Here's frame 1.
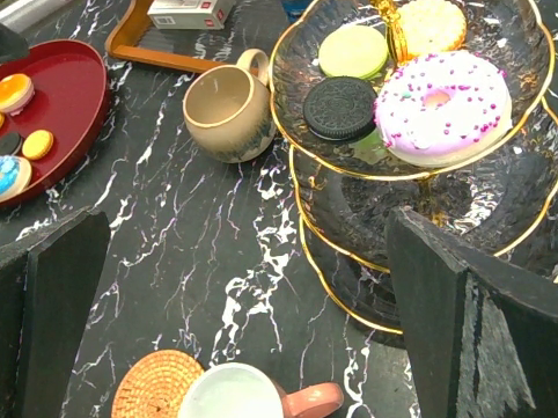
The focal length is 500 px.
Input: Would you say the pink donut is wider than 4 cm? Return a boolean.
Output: true
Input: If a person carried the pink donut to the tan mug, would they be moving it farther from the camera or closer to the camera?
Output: farther
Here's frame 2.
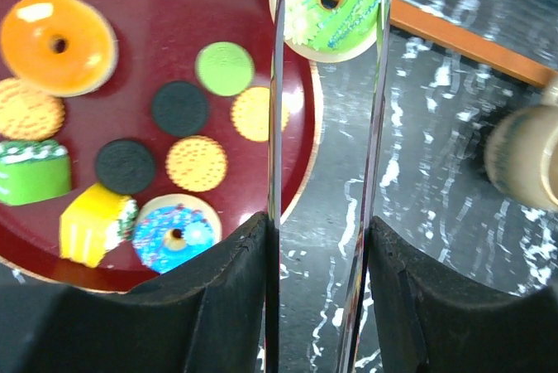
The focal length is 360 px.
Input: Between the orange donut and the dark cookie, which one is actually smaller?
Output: dark cookie
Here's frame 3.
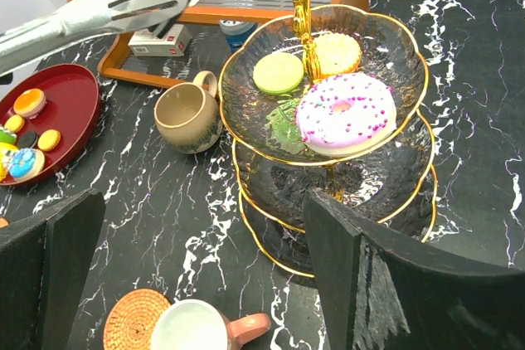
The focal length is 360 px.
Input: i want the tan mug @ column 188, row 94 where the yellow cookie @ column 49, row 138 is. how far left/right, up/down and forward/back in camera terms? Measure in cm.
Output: left by 28.7, down by 6.2 and forward by 14.4
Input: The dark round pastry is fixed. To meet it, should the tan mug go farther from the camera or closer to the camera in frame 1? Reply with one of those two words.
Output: closer
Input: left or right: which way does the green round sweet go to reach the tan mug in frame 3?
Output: left
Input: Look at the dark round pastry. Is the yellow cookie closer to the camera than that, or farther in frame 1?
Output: farther
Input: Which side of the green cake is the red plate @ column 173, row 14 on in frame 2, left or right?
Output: right
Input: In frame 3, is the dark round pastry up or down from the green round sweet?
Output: down
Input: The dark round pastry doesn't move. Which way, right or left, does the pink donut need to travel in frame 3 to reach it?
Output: left
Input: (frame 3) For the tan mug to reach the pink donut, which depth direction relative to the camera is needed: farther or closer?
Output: closer
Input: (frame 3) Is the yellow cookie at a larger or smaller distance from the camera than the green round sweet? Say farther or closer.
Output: farther
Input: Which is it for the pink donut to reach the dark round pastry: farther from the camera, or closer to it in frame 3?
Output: farther
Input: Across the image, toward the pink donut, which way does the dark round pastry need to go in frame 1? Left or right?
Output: right
